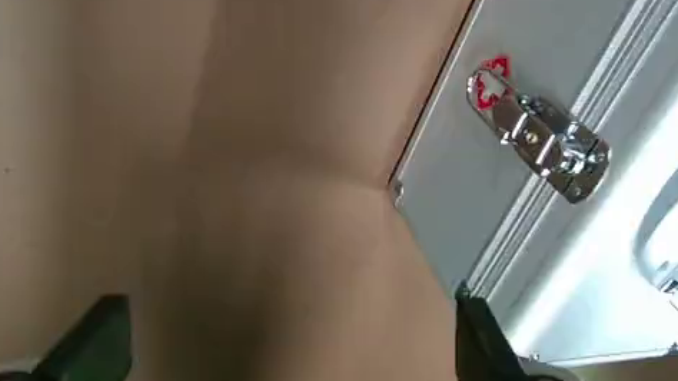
The end effector points straight at the metal latch after shifting 11.0 cm right and 3.3 cm up.
